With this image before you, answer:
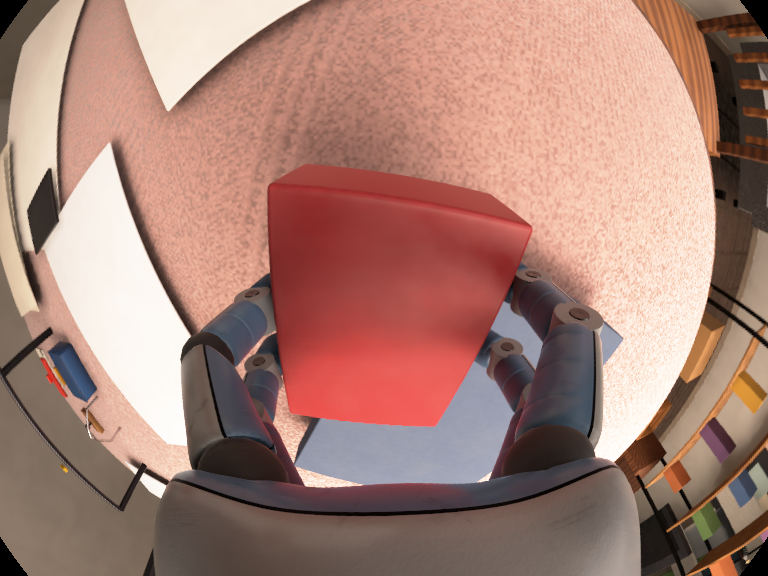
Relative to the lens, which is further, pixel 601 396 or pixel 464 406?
pixel 464 406

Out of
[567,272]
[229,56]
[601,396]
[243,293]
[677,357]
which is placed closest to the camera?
[601,396]

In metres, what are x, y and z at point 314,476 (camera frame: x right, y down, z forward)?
(-0.124, 0.336, 0.402)

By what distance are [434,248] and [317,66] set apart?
0.197m

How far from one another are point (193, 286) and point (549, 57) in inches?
16.57

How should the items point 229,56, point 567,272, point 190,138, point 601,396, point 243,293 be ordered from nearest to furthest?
point 601,396 → point 243,293 → point 229,56 → point 190,138 → point 567,272

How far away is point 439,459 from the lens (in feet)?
0.871

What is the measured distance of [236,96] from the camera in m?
0.174

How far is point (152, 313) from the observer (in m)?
0.243

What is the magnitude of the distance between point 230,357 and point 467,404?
0.210 meters

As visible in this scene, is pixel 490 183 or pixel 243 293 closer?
pixel 243 293

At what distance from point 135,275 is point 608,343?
1.655ft

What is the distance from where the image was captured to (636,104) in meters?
0.159

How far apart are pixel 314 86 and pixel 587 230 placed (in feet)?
0.937

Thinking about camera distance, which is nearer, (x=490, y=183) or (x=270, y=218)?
(x=270, y=218)

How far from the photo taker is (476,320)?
0.106 meters

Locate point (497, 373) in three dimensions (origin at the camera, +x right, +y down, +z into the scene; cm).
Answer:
(5.1, 3.8, 11.2)

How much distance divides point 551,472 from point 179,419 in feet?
1.646

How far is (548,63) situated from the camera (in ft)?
0.516

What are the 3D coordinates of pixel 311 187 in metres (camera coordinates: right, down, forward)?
(-0.022, -0.030, 0.078)

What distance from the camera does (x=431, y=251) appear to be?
3.51 inches

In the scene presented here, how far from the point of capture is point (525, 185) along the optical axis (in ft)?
0.683

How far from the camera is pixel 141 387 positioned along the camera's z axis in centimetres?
30.2
